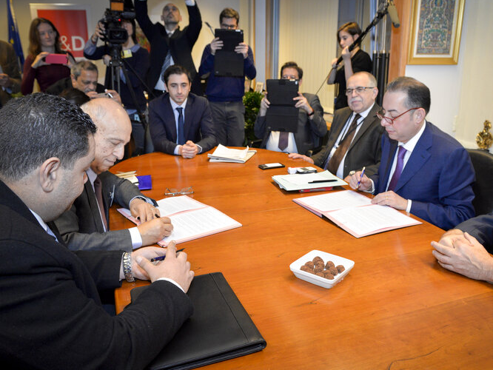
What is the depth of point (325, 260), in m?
1.218
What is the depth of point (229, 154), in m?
2.945
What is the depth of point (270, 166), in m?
2.680
